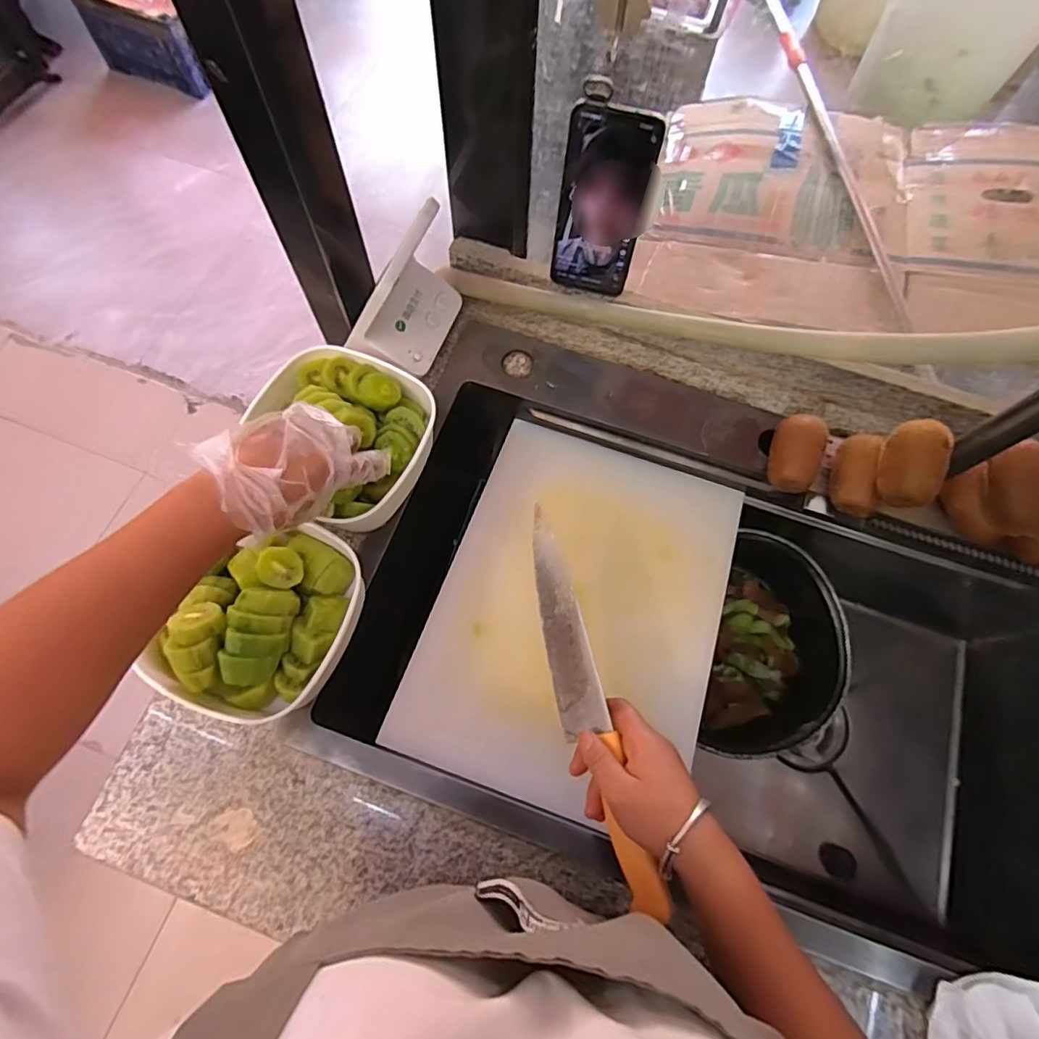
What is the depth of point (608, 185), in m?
0.504
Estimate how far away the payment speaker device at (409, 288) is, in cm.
53.7
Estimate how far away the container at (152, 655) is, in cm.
47.4
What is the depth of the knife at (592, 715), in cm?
43.4
